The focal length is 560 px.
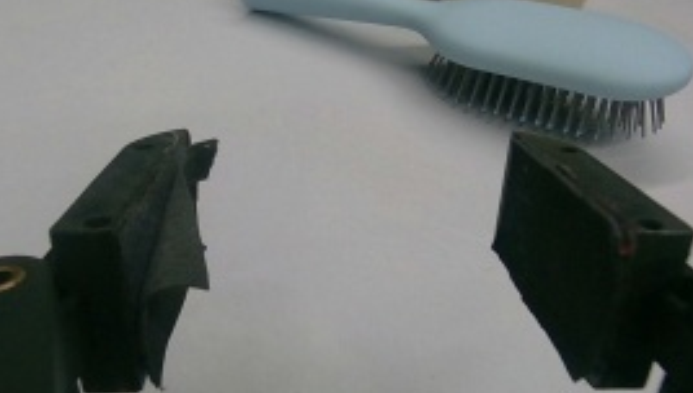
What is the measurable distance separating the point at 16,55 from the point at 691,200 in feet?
1.002

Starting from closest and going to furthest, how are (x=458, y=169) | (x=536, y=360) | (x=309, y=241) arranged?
(x=536, y=360), (x=309, y=241), (x=458, y=169)

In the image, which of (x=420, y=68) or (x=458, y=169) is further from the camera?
(x=420, y=68)

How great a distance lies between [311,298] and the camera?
0.172 metres

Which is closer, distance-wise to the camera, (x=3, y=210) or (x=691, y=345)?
(x=691, y=345)

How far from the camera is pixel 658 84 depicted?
0.237 meters

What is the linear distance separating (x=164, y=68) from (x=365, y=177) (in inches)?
4.48

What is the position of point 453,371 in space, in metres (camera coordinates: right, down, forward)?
(0.030, 0.050, 0.161)

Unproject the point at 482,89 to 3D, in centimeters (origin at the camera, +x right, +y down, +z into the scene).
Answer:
(6.6, -5.2, 28.0)

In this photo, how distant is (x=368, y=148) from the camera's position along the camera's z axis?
23.7 cm

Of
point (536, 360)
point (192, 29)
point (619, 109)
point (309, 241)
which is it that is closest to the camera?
point (536, 360)

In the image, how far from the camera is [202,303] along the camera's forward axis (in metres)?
0.164

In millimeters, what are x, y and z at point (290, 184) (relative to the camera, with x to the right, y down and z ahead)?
(-21, -4, 211)

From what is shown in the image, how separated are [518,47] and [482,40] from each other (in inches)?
0.63

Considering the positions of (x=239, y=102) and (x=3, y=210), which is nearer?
(x=3, y=210)

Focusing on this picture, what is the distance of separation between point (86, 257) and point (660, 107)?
0.857 ft

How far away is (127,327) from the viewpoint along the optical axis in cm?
7.7

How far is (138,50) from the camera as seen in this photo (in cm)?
26.9

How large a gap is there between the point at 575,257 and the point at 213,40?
0.243 meters

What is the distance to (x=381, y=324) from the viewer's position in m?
0.169

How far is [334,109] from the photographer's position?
0.255 meters

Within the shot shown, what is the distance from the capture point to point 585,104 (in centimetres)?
27.1
